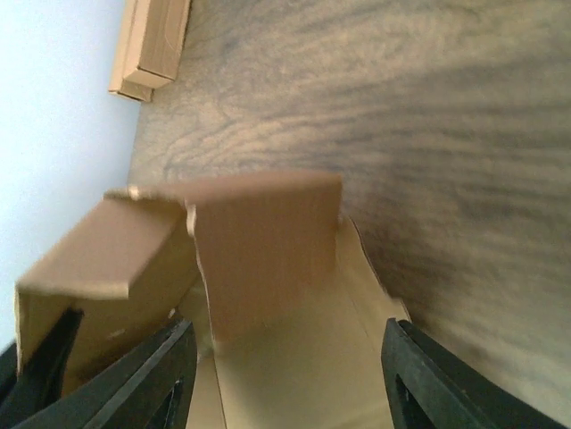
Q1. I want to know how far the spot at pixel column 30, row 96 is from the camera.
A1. About 0.586 m

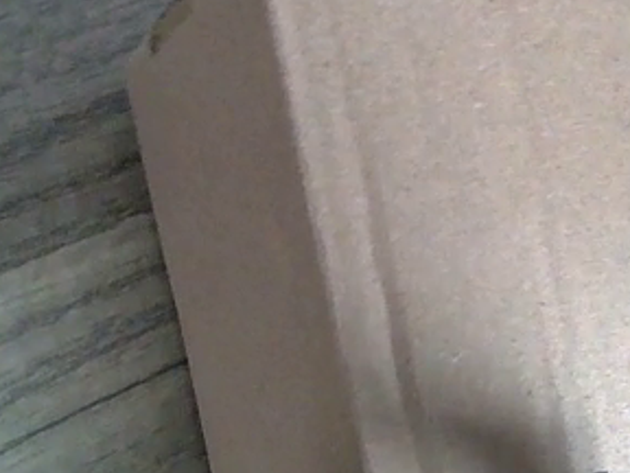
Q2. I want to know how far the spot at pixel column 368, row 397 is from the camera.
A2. About 0.098 m

